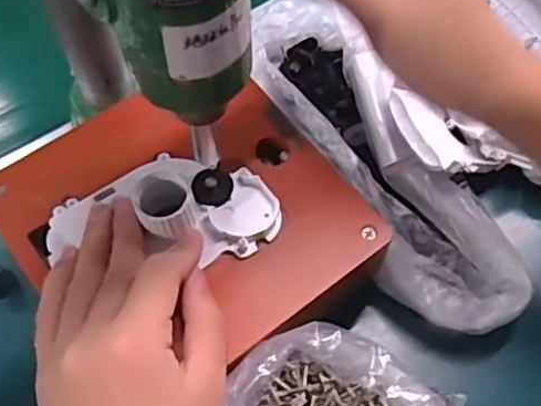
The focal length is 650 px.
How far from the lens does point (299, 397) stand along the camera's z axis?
287 mm

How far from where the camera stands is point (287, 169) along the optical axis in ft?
1.115

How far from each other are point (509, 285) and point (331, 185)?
0.360 ft

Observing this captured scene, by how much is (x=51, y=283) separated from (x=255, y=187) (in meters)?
0.104

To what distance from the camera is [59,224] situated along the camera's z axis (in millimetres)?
319

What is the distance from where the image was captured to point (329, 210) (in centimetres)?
32.7

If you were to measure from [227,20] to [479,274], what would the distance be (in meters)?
0.211

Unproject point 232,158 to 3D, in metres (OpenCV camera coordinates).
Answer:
(-0.019, -0.023, 0.333)

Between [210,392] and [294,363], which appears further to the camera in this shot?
[294,363]

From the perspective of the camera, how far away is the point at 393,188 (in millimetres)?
371

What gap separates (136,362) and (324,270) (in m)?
0.104

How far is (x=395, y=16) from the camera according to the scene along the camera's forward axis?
9.92 inches

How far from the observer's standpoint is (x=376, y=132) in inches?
15.15

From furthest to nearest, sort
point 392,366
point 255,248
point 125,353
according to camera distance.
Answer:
1. point 255,248
2. point 392,366
3. point 125,353

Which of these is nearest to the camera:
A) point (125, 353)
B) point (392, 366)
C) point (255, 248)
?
point (125, 353)

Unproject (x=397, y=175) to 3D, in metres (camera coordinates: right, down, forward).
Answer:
(0.076, -0.016, 0.375)

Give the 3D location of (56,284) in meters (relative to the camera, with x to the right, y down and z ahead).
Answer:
(-0.093, 0.036, 0.294)

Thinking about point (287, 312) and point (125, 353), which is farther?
point (287, 312)

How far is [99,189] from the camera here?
330 millimetres

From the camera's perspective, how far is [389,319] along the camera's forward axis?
0.376m

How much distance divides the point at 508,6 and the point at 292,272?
8.10 inches

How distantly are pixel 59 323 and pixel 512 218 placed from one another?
27.6 centimetres

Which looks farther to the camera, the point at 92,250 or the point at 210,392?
the point at 92,250
